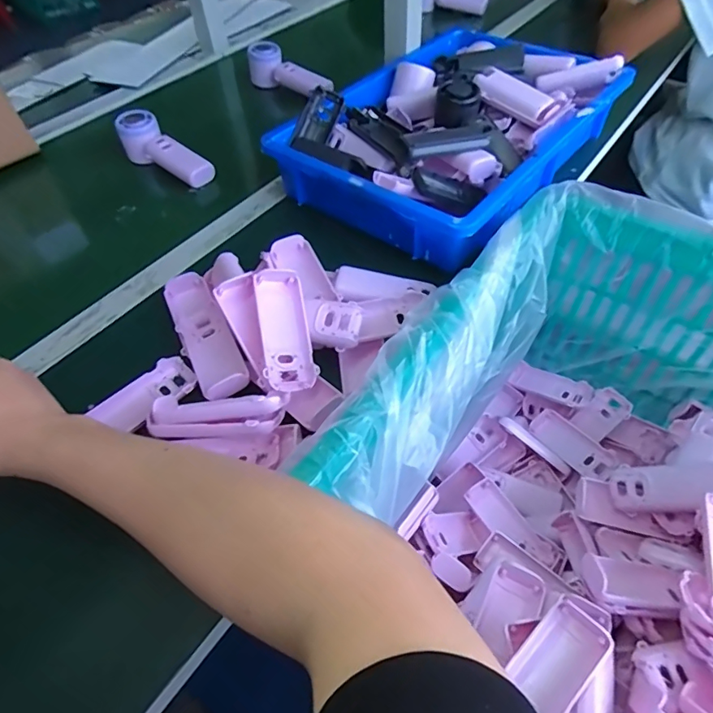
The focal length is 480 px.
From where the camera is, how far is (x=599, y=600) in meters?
0.390

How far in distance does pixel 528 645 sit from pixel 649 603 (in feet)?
0.405

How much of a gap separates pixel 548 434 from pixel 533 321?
202 mm

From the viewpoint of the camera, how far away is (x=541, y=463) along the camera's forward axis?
603 mm

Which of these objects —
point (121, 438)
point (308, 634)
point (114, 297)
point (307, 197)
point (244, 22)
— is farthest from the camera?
point (244, 22)

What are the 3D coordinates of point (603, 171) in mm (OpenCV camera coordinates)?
(543, -406, 1062)

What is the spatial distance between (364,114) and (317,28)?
1.140m

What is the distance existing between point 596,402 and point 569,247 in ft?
0.697

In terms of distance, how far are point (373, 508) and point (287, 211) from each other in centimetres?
42.4

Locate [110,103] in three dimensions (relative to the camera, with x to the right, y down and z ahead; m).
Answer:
(-0.420, -0.432, 0.827)

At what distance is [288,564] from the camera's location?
23.2 cm

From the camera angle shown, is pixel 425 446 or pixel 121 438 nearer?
pixel 121 438

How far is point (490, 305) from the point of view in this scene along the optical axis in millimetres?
429

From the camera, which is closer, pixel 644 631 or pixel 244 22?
pixel 644 631

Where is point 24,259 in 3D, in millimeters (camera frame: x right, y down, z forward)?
(-543, -159, 793)

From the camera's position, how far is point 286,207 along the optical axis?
632mm

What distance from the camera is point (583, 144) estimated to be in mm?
664

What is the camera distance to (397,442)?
36.6 cm

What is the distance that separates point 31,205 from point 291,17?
2.197 ft

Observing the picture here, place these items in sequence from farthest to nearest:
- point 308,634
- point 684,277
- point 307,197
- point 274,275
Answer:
point 307,197
point 684,277
point 274,275
point 308,634

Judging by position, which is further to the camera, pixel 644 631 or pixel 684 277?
pixel 684 277

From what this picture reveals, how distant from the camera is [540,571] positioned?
0.483 m

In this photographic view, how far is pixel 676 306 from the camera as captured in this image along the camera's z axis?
1.635 feet
